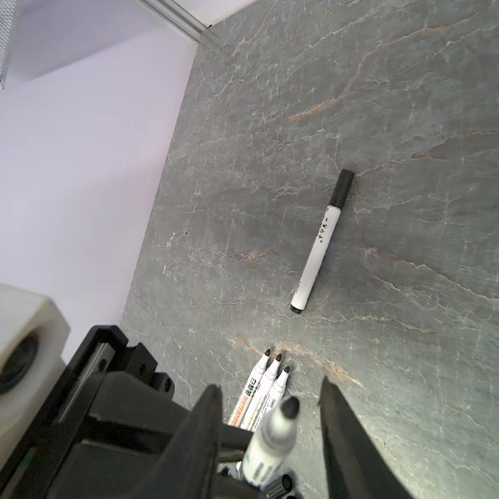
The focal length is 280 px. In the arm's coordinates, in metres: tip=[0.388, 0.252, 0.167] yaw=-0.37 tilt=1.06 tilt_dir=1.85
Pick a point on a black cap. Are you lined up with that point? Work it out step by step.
Black cap: pixel (347, 175)
Spot straight below the gripper: (428, 364)
Offset right in the image ≈ -0.041 m
Offset up in the image ≈ 0.149 m
Image right, in the arm's axes = (cos(yaw), sin(yaw)) = (cos(-0.37), sin(-0.37)) = (0.932, -0.362)
Image up, in the arm's axes = (-sin(yaw), cos(yaw)) = (0.362, 0.932)
Move = offset right * image right + offset up * image up = -0.041 * (0.932, -0.362) + 0.149 * (0.362, 0.932) = (0.016, 0.154) m
Target = tip + move = (0.388, 0.252) + (0.016, 0.154) = (0.404, 0.406) m
Distance to move = sqrt(0.016^2 + 0.154^2) = 0.155 m
Lined up (within 0.02 m)? 0.155 >= 0.02, so no
